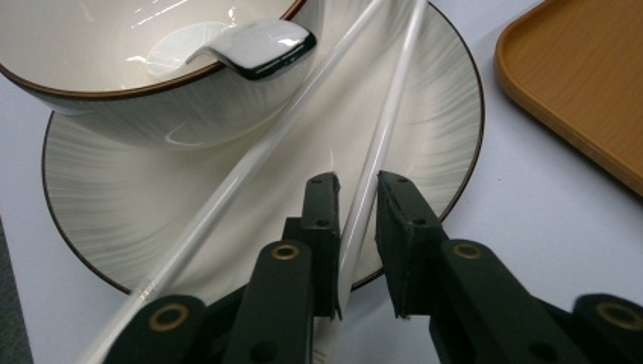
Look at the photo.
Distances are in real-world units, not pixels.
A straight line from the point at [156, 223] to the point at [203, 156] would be 36 mm long.
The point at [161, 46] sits 148 mm from the camera.
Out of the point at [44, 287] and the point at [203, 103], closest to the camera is the point at [203, 103].
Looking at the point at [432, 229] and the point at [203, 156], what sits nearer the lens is the point at [432, 229].
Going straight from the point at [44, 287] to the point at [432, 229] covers 162 mm.
